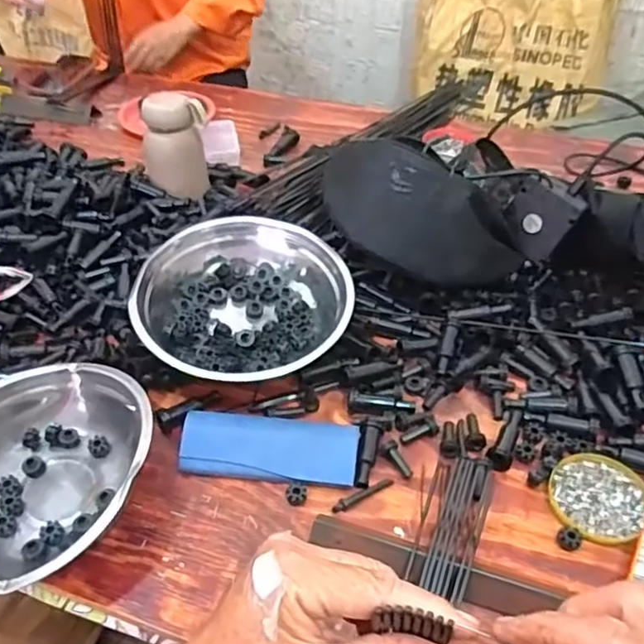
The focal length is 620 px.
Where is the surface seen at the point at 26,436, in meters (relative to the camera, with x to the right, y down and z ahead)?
(-0.281, 0.110, 0.569)

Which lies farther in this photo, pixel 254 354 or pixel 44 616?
pixel 44 616

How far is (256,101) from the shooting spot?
117.4cm

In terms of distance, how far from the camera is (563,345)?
67.1 centimetres

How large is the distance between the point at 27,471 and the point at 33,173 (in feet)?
1.62

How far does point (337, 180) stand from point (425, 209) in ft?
0.34

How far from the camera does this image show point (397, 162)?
69.6cm

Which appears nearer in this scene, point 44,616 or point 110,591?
point 110,591

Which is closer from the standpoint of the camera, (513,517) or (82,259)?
(513,517)

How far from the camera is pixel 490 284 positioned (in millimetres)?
726

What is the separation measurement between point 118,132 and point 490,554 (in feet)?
3.02

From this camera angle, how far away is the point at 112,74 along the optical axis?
1.28 metres

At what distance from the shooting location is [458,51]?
1.63m

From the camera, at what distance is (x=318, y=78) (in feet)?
6.56

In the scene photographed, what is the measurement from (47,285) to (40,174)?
236 millimetres

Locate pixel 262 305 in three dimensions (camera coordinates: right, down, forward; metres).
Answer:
(-0.066, -0.017, 0.690)

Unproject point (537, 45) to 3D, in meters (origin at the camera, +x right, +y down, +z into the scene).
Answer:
(0.516, -0.659, 1.573)

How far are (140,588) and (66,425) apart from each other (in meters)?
0.18

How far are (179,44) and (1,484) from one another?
115.5cm

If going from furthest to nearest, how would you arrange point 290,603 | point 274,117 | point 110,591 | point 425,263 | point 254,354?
point 274,117, point 425,263, point 254,354, point 110,591, point 290,603

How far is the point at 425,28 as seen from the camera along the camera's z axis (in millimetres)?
1664

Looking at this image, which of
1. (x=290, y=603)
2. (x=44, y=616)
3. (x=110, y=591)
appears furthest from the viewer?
(x=44, y=616)

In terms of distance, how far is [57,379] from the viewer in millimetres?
575
